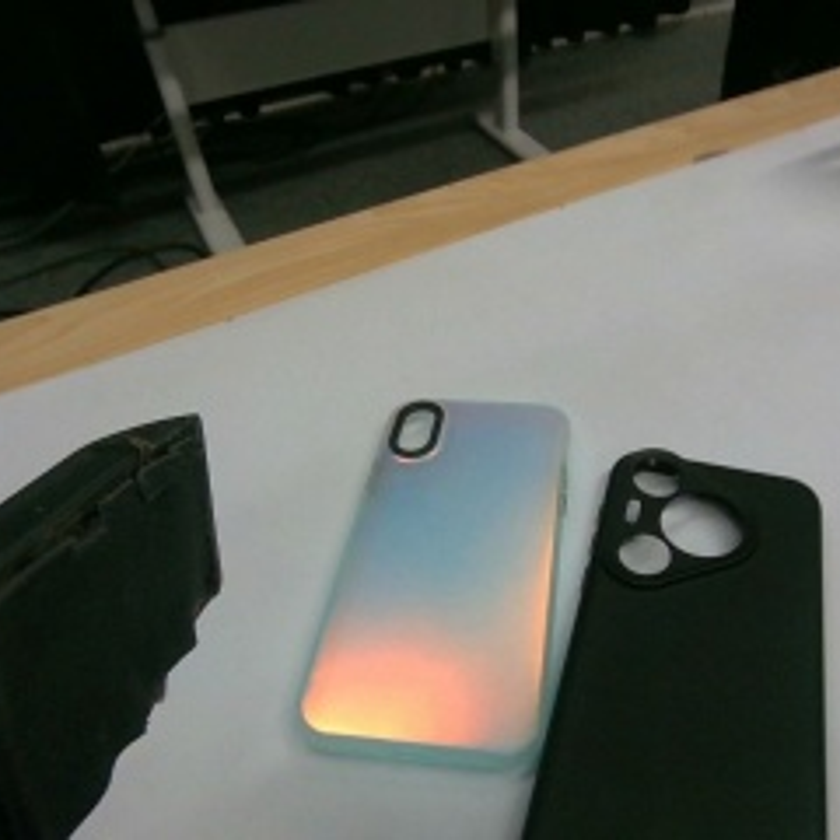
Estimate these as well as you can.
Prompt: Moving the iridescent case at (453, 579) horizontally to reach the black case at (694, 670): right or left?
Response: right

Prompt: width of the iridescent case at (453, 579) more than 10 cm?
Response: no

